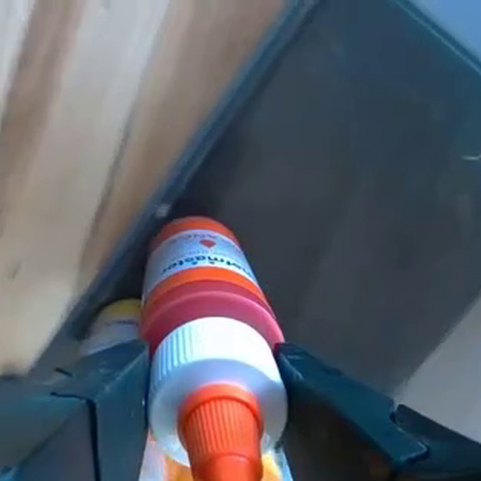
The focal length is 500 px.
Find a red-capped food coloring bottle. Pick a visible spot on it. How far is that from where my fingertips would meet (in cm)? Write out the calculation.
Where the fingertips would meet: at (216, 363), depth ≈ 10.9 cm
Red-capped food coloring bottle: at (210, 330), depth ≈ 9.8 cm
Ahead = object depth - fingertip depth = 9.8 - 10.9 = -1.1 cm
Right of the fingertips ≈ -0.2 cm
Down from the fingertips ≈ -0.8 cm
Total distance = sqrt(ahead^2 + right^2 + down^2) = sqrt((-1.1)^2 + (-0.2)^2 + (-0.8)^2) = 1.4 cm
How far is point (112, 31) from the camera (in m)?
0.172
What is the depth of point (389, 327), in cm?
20.1
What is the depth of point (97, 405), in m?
0.068
